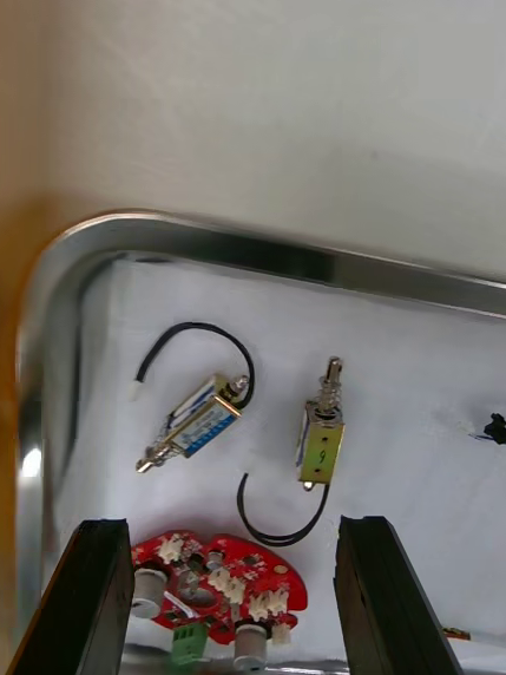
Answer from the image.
[INFO] deeper object, the point at (258, 480) vs the point at (31, 187): The point at (258, 480)
[INFO] deeper object, the point at (380, 447) vs the point at (405, 51): The point at (380, 447)
[INFO] deeper object, the point at (414, 187) vs the point at (380, 485): The point at (380, 485)
[INFO] lens-to-point at (374, 112) distance: 0.148m
